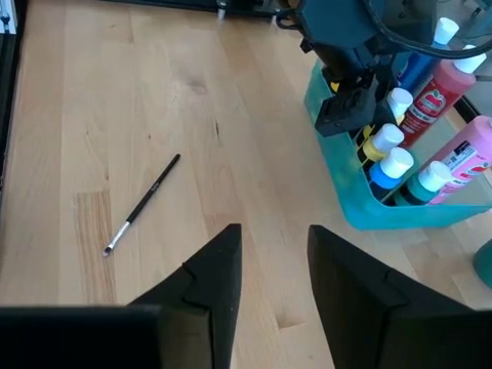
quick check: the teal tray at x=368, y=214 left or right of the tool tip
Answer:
Right, I think.
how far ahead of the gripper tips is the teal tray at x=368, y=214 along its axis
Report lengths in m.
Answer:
Something like 0.244 m.
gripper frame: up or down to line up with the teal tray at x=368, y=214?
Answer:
You'd move down.
